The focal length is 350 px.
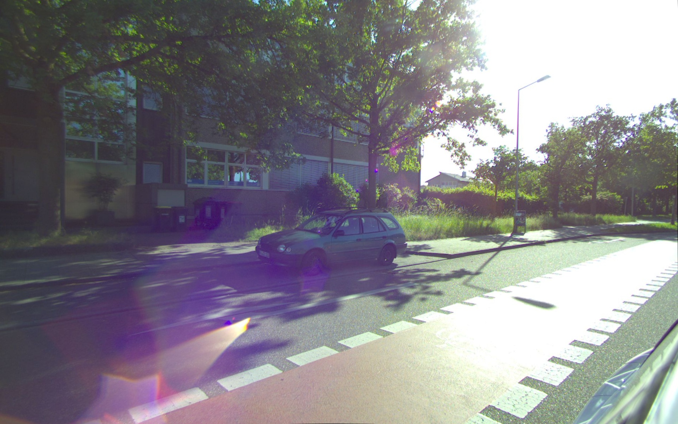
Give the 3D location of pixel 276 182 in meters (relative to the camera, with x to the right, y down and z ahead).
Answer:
(-3.73, -1.58, 22.57)

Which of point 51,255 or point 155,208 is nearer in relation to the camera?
point 51,255

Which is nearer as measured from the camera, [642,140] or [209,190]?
[209,190]

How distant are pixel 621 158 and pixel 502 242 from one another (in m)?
29.3

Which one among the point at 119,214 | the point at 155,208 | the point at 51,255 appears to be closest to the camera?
the point at 51,255

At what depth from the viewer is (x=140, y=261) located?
8024mm

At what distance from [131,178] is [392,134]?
12676 millimetres

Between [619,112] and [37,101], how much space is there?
4688 centimetres

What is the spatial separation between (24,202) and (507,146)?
26339 millimetres

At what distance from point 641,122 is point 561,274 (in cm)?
3781

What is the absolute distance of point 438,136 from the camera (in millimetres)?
18487

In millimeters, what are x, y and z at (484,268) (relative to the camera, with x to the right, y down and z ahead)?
(3792, 1468, 8874)

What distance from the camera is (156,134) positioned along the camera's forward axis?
60.1 ft

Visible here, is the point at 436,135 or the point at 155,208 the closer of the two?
the point at 155,208

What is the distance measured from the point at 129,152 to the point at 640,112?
47557 millimetres

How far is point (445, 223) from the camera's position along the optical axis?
16.8 meters

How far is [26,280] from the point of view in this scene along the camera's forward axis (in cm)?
620

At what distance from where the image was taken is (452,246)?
12636mm

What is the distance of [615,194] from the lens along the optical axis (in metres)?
54.8

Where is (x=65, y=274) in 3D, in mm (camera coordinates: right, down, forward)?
(-5175, 1219, 6746)

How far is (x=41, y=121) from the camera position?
348 inches

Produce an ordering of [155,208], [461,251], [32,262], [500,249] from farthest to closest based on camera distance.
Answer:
[155,208] → [500,249] → [461,251] → [32,262]

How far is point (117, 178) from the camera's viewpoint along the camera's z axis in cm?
1465
